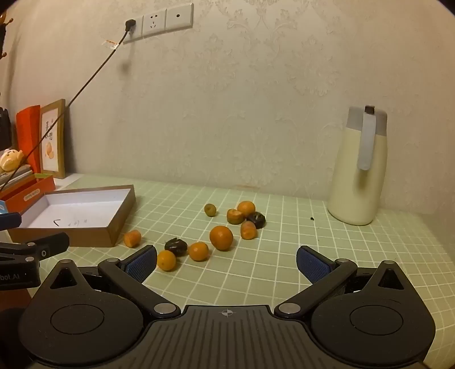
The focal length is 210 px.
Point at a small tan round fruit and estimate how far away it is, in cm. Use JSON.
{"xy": [234, 217], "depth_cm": 44.3}
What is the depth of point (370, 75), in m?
0.399
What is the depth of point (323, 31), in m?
0.387
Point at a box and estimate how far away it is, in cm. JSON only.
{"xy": [92, 217], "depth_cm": 45.3}
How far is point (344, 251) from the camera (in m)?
0.356
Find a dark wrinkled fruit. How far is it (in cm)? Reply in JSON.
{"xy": [177, 246], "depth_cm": 34.6}
